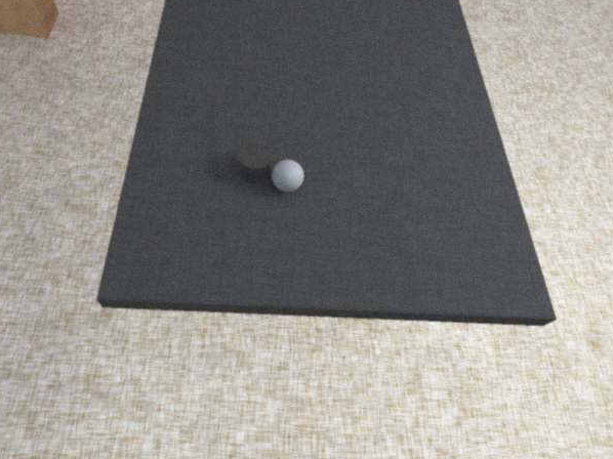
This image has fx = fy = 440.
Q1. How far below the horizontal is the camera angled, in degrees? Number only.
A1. 58

